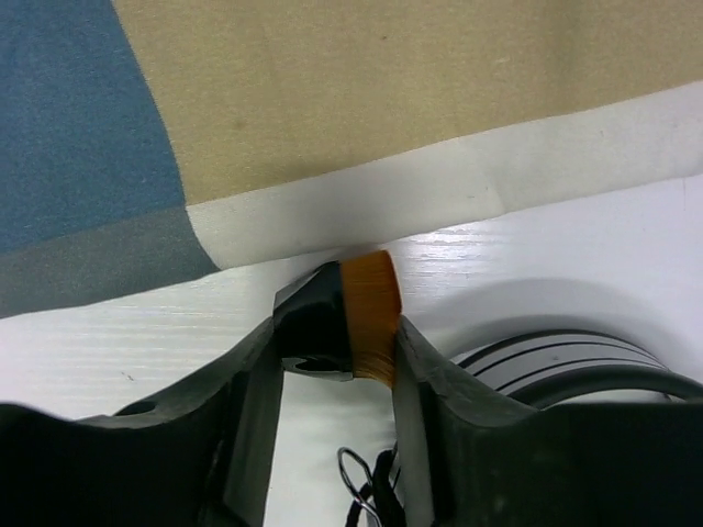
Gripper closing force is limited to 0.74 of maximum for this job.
**Question:** What's the depth to the spot at column 208, row 291? Report lengths in meters.
**Answer:** 0.143 m

**Question:** distance between the orange-black block near column 364, row 320 and the spot at column 123, row 31? Report lengths in meters.
**Answer:** 0.094 m

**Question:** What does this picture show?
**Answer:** It shows a gripper holding a small black and orange object above a white surface, next to a blue, tan and off-white sheet or fabric.

**Question:** how far away is the spot at column 35, row 211 from the spot at column 208, row 291
Report lengths in meters.
**Answer:** 0.052 m

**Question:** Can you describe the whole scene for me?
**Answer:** Two dark gripper jaws reach in from the bottom and hold a small black and orange object over a white surface. Across the top lies a flat sheet or fabric with blue, tan and off-white areas. At the lower right is a round white item with dark curved lines, and a binder clip with wire handles appears to sit near the bottom.

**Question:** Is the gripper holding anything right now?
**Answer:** Yes, it is holding a small object that is part black and part orange.

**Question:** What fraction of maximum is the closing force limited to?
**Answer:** 0.74 of maximum

